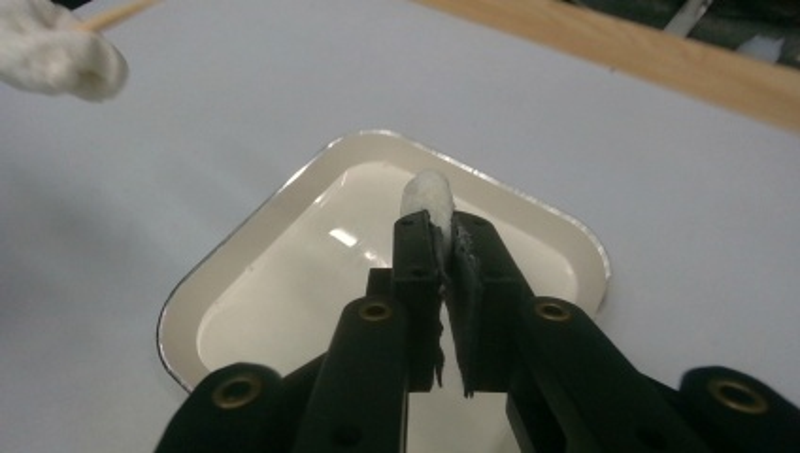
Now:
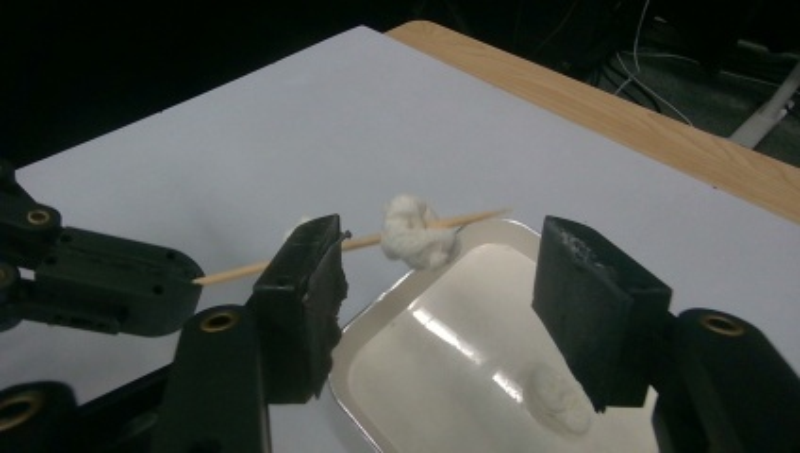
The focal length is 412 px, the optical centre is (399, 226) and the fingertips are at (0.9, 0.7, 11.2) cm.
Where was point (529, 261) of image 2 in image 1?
[409, 175]
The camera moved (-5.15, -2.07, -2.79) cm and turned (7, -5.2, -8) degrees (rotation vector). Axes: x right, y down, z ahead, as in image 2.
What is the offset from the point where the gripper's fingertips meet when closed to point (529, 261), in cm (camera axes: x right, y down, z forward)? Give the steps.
In image 1: (409, 175)
Lens distortion: small
Without the rotation = (409, 175) rotated by (-7, 5.2, 8) degrees = (450, 230)
Parallax in x = 450 - 529 = -79 px
Pixels from centre = 450 - 399 = 51 px
Depth = (focal length * move right - pixels from centre * move ahead) / parallax = (412 * (-5.15) - 51 * (-2.79)) / (-79) = (-2121.8 - (-142.29)) / (-79) = -1979.51 / (-79) = 25.1 cm
Right of the camera = (x - centre x) * depth / focal length = (529 - 399) * 25.1 / 412 = 7.9 cm
Down from the camera = (y - centre y) * depth / focal length = (261 - 226) * 25.1 / 412 = 2.1 cm
Offset = (right, down, depth) - fingertips = (7.9, 2.1, 25.1) - (0.9, 0.7, 11.2) = (7.0, 1.4, 13.9) cm
Between the fingers? no
